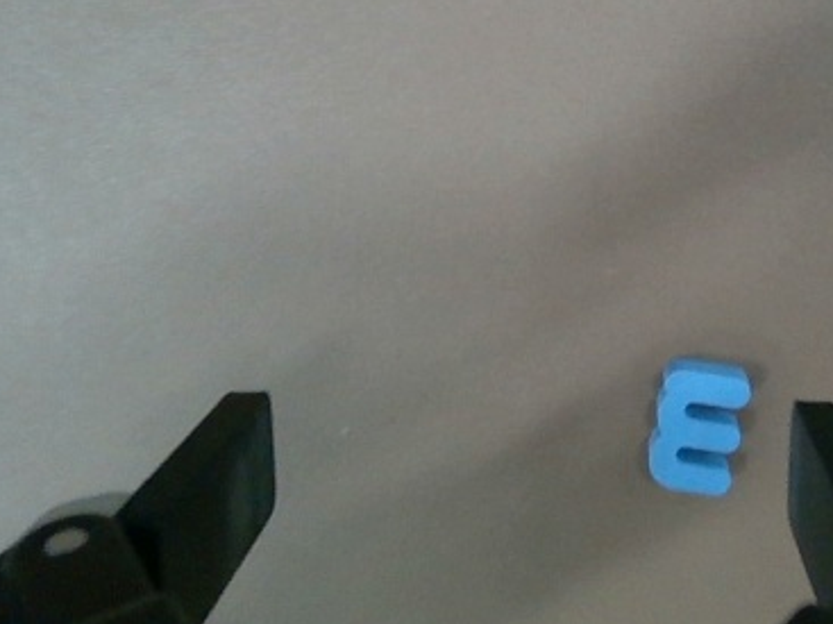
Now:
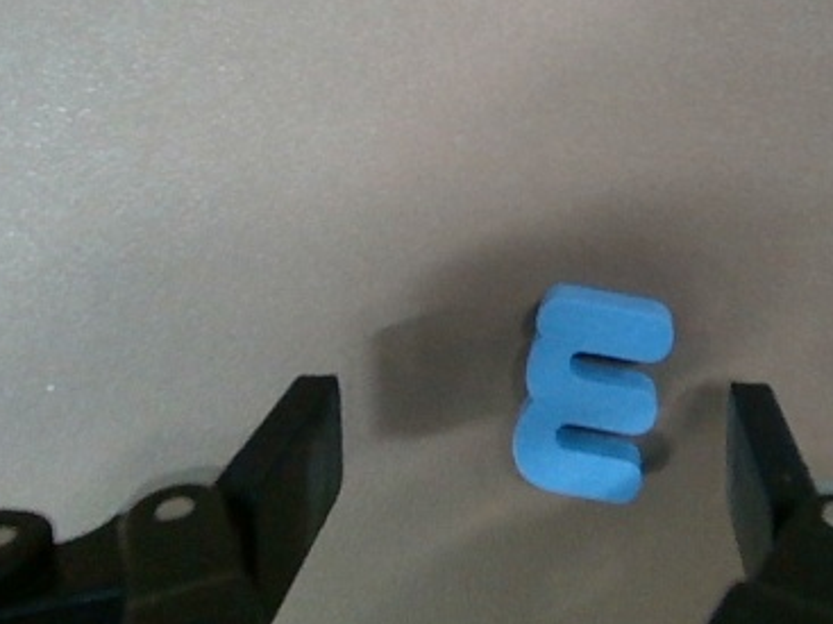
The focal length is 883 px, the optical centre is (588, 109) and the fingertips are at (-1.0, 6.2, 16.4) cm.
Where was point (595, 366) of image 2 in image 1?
[701, 411]
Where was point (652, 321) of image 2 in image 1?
[738, 383]
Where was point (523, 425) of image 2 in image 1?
[654, 448]
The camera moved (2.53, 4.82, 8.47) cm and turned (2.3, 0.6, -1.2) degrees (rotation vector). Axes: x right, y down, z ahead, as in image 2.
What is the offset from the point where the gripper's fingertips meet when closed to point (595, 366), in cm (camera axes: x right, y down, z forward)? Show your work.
In image 1: (701, 411)
Lens distortion: small
With the camera's turn undone = (701, 411) rotated by (-2.3, -0.6, 1.2) degrees = (686, 453)
Shift in x = 686 - 595 = 91 px
Pixels from centre = 686 - 588 = 98 px
Depth = (focal length × move right - pixels from centre × move ahead) / shift = (883 × 2.53 - 98 × 8.47) / 91 = (2233.99 - 830.06) / 91 = 1403.93 / 91 = 15.4 cm
Right of the camera = (x - centre x) × depth / focal length = (595 - 588) × 15.4 / 883 = 0.1 cm
Down from the camera = (y - centre y) × depth / focal length = (366 - 109) × 15.4 / 883 = 4.5 cm
From the fingertips = (right, down, depth) - fingertips = (0.1, 4.5, 15.4) - (-1.0, 6.2, 16.4) = (1.1, -1.7, -1.0) cm
Would closing now pinch that exact spot? maybe
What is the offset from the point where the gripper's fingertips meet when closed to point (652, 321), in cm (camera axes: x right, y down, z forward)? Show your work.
In image 1: (738, 383)
Lens distortion: small
With the camera's turn undone = (738, 383) rotated by (-2.3, -0.6, 1.2) degrees = (724, 425)
Shift in y = 425 - 321 = 104 px
Pixels from centre = 425 - 109 = 316 px
Depth = (focal length × move down - pixels from centre × move ahead) / shift = (883 × 4.82 - 316 × 8.47) / 104 = (4256.06 - 2676.52) / 104 = 1579.54 / 104 = 15.2 cm
Right of the camera = (x - centre x) × depth / focal length = (652 - 588) × 15.2 / 883 = 1.1 cm
Down from the camera = (y - centre y) × depth / focal length = (321 - 109) × 15.2 / 883 = 3.6 cm
From the fingertips = (right, down, depth) - fingertips = (1.1, 3.6, 15.2) - (-1.0, 6.2, 16.4) = (2.1, -2.6, -1.2) cm
Would closing now pinch that exact spot? no
